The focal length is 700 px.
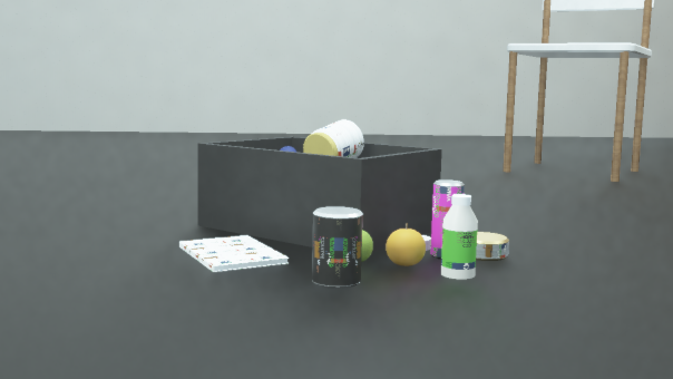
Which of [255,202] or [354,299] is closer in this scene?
[354,299]

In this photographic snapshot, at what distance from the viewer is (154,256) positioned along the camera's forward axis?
118.6 cm

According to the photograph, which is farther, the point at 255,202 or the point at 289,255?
the point at 255,202

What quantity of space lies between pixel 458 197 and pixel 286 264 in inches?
11.89

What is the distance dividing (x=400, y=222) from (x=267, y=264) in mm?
302

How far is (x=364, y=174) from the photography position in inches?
47.48

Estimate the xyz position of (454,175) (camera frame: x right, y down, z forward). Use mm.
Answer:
(402, -48, 2369)

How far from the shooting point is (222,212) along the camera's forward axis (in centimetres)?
140.3

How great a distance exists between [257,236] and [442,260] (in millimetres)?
409

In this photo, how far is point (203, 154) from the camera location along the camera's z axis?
4.648ft

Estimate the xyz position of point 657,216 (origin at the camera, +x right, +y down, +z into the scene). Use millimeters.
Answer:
(783, 67, 1665)

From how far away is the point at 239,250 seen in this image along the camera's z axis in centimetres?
120.2

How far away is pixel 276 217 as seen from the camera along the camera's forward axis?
4.330 feet

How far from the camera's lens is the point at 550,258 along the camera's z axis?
48.45 inches

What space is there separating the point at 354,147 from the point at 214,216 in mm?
321

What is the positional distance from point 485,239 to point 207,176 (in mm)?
570

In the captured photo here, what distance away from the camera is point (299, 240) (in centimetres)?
129.4

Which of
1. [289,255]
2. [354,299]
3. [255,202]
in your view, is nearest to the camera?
[354,299]

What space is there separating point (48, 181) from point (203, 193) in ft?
2.653

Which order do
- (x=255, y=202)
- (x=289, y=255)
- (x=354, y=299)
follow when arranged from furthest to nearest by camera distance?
(x=255, y=202), (x=289, y=255), (x=354, y=299)

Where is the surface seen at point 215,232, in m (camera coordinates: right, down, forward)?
(-0.238, 0.085, 1.387)

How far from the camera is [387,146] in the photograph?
149.7 centimetres
